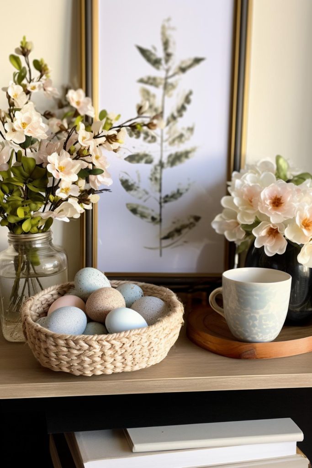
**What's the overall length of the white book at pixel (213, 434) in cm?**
23.8

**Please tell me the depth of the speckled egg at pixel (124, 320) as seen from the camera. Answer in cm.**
89.1

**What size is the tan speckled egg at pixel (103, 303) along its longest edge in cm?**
5.5

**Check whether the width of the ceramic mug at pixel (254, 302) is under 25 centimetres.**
yes

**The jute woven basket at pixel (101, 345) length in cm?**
19.5

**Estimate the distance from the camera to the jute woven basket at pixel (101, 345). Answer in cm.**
84.9

